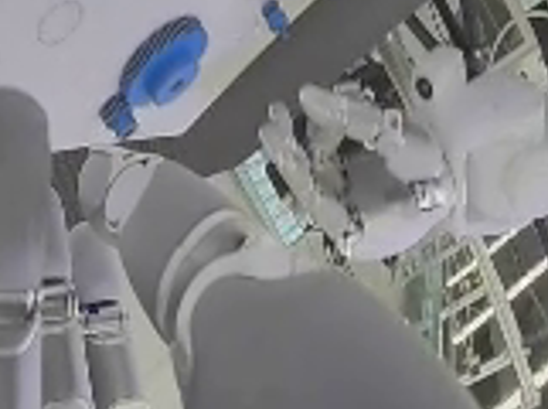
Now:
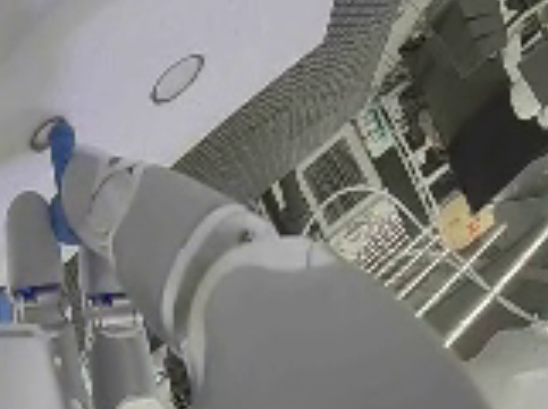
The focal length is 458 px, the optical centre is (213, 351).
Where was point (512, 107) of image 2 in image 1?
out of view
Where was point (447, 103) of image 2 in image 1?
out of view
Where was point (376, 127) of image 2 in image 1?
out of view
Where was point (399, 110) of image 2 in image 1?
out of view
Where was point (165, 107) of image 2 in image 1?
out of view
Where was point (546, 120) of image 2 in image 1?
out of view
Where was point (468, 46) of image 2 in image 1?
out of view
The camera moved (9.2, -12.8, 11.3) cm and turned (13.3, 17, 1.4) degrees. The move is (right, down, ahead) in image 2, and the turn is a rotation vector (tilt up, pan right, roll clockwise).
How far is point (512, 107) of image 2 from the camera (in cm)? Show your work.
Match in image 1: out of view, so can't triangulate
Depth ≈ 255.7 cm
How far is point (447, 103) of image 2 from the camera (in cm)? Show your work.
Match in image 1: out of view, so can't triangulate
Depth ≈ 254.2 cm
